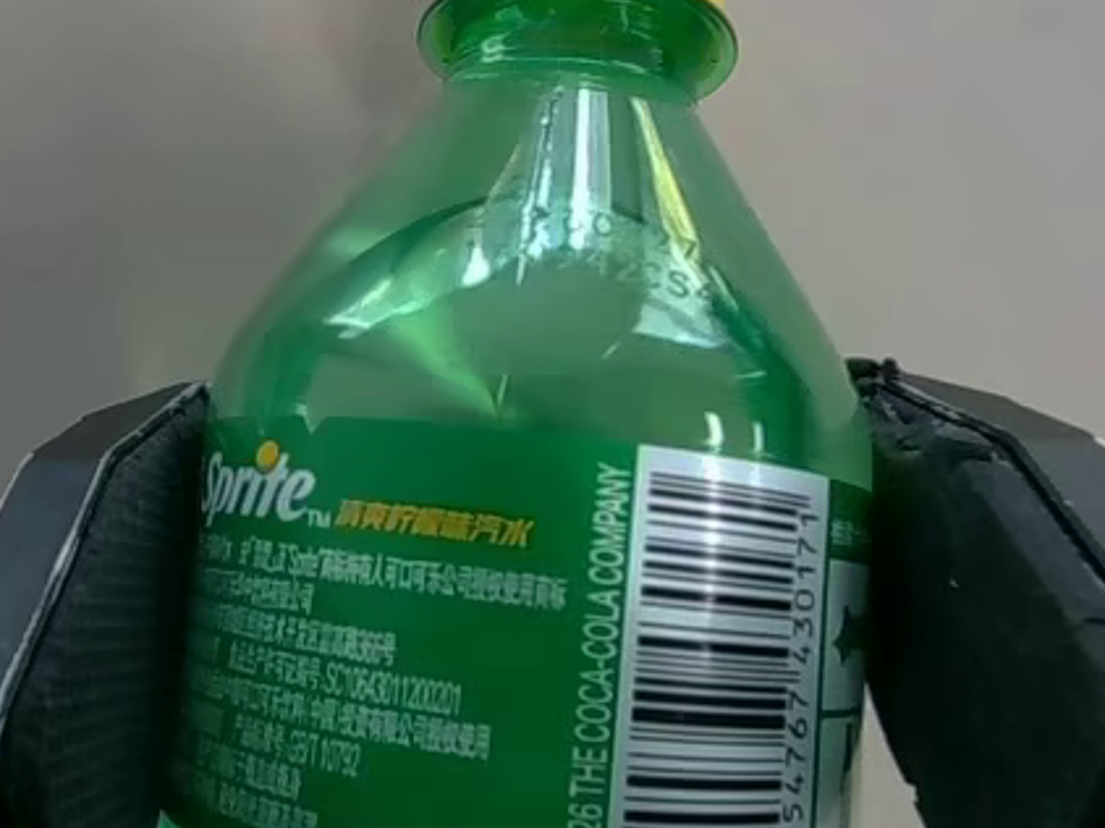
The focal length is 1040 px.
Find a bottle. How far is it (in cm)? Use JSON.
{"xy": [522, 693], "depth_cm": 6.8}
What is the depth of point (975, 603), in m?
0.071
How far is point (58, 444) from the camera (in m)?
0.078
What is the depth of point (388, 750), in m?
0.069
